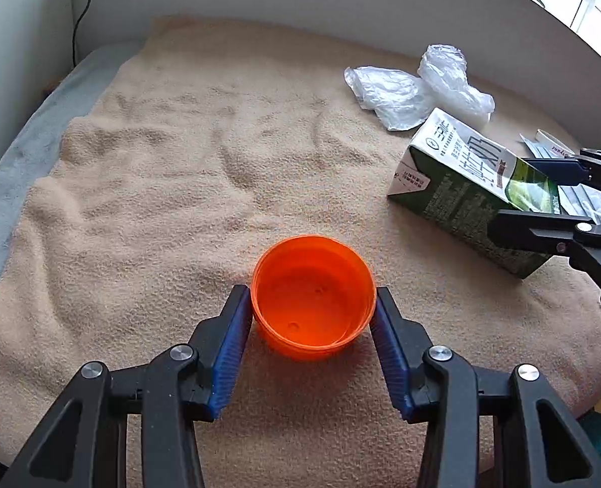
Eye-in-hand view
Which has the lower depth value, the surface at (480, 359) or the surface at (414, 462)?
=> the surface at (414, 462)
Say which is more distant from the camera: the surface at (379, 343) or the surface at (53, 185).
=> the surface at (53, 185)
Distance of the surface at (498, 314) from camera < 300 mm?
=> yes
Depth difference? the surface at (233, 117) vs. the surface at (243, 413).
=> 98 mm
